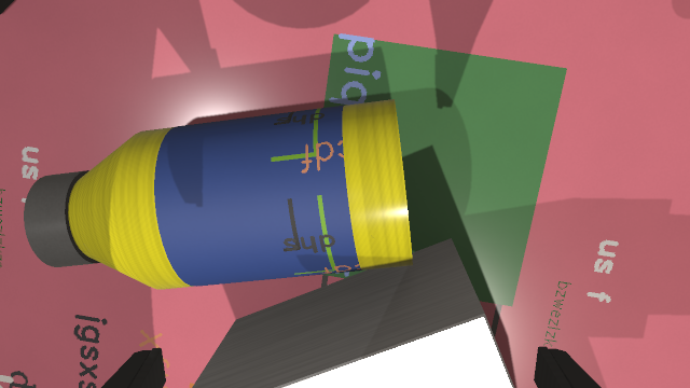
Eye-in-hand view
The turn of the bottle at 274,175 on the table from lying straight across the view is 7°.
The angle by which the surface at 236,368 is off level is 90°.
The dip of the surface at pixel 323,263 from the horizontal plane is 44°.
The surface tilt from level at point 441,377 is 0°.
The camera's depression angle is 78°.
